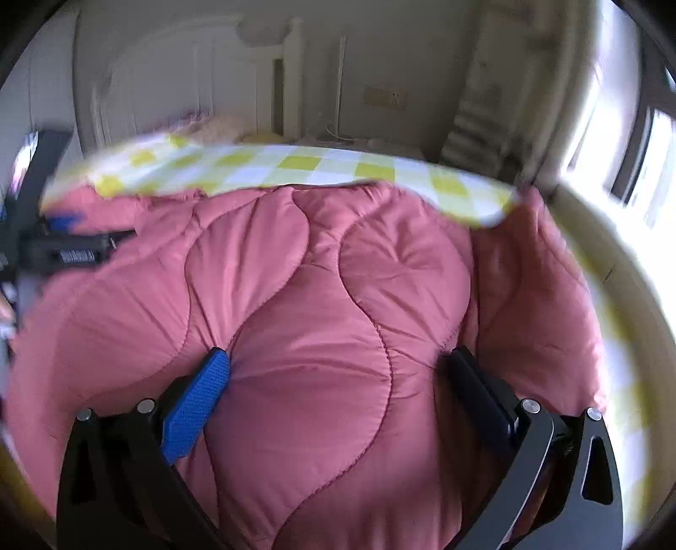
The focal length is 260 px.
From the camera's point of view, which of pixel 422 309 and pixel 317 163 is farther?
pixel 317 163

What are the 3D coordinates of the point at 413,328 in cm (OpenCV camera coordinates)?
(3.7, 2.2, 11.4)

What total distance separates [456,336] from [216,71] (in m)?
1.40

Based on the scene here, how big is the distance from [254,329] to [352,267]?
5.7 centimetres

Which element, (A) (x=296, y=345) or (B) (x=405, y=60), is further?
(B) (x=405, y=60)

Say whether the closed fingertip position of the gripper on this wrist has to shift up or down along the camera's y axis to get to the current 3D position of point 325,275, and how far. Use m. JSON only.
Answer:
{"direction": "up", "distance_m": 0.038}

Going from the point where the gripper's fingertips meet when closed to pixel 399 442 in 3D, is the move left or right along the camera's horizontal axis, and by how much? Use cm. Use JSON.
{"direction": "right", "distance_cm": 2.5}

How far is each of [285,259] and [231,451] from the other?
3.90 inches

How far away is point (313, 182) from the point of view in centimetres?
31.1

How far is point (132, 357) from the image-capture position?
0.10 metres

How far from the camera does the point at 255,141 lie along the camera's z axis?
0.97m

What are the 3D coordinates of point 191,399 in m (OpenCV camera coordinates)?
(-0.049, 0.041, 0.073)

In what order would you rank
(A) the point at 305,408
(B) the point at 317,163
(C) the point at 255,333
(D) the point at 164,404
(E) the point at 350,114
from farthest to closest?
(E) the point at 350,114 > (B) the point at 317,163 > (C) the point at 255,333 > (A) the point at 305,408 > (D) the point at 164,404

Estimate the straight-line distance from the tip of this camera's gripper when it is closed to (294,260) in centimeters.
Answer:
5.2

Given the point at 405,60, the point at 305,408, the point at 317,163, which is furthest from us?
the point at 405,60

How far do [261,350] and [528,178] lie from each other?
53.2cm

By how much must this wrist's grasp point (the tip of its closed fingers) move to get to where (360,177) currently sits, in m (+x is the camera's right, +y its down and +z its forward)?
(0.036, -0.171, 0.202)

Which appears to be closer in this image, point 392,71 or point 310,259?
point 310,259

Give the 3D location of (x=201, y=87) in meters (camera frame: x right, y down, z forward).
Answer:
(-0.655, -0.949, 0.917)

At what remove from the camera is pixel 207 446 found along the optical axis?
81 millimetres

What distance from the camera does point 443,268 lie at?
13.6 cm

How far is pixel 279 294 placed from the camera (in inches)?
5.02

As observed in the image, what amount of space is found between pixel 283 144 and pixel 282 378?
1.09 m

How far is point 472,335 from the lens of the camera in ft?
0.39

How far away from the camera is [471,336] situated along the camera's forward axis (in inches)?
4.59

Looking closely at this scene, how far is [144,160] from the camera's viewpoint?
397mm

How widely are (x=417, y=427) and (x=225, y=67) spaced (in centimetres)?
140.1
